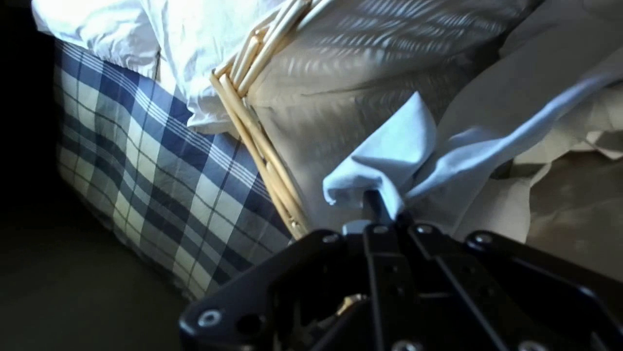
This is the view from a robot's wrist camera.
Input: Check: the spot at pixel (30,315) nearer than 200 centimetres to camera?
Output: yep
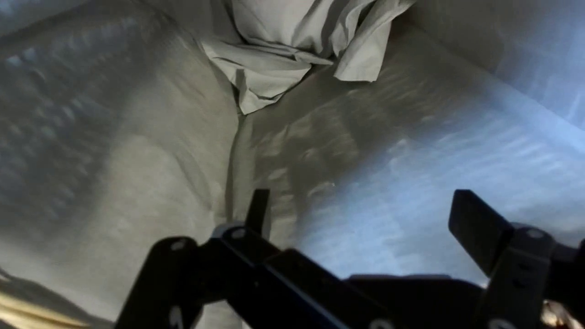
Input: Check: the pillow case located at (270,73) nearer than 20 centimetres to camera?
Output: nope
